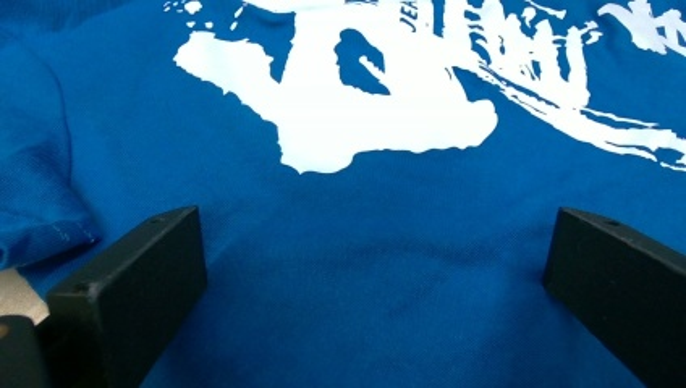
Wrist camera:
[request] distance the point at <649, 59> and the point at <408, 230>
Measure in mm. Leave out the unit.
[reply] 127
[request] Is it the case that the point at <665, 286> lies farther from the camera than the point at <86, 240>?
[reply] Nope
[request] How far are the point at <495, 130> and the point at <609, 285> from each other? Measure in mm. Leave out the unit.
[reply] 51
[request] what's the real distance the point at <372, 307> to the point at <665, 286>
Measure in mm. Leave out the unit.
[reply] 56
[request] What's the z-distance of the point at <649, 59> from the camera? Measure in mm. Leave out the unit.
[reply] 135
